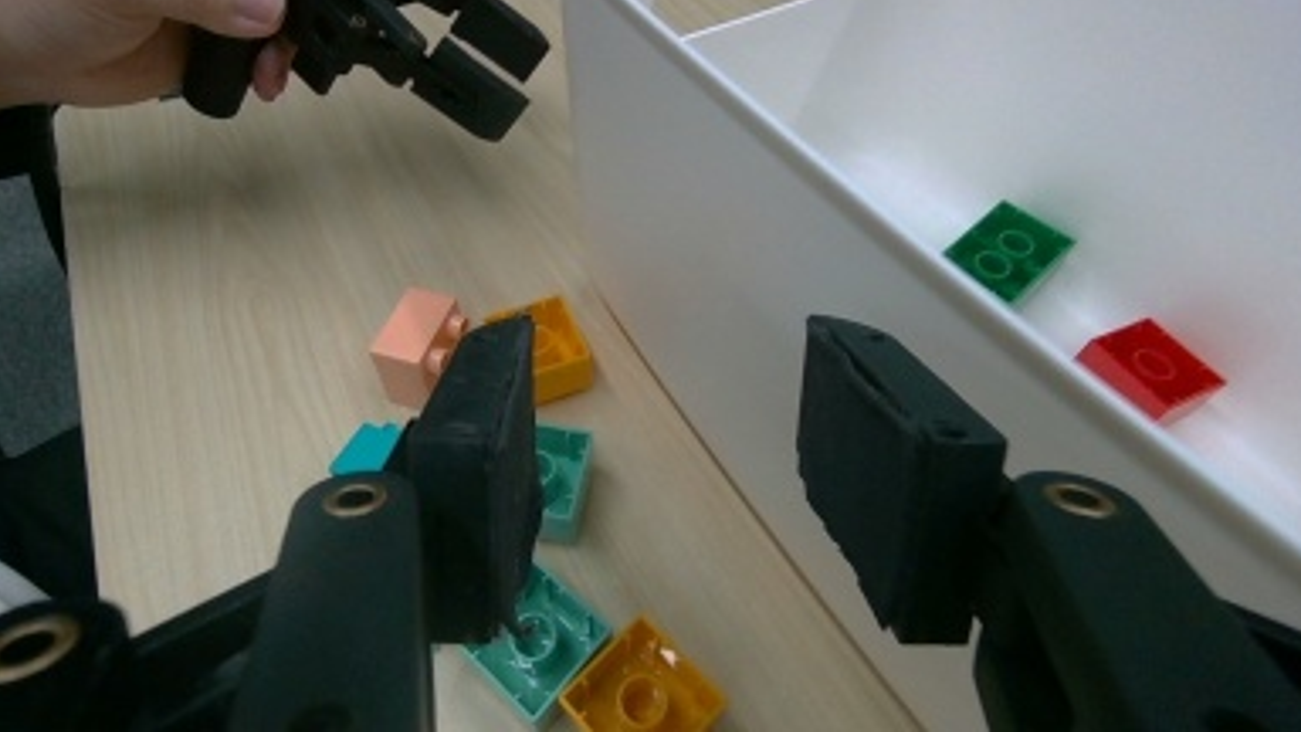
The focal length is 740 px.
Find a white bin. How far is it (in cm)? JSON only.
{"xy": [1068, 66], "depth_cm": 26.1}
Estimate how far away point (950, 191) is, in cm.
32.1
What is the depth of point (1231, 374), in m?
0.247
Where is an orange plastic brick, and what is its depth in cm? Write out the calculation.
Location: (425, 330)
Edge pixels: (387, 393), (442, 296)
Apparent size = √((442 − 387)² + (393 − 296)²) = 112 px
Actual size ≈ 4.0 cm
Depth = focal length × actual size ÷ apparent size = 740 × 4.0 ÷ 112 = 26.4 cm
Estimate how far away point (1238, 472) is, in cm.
24.2
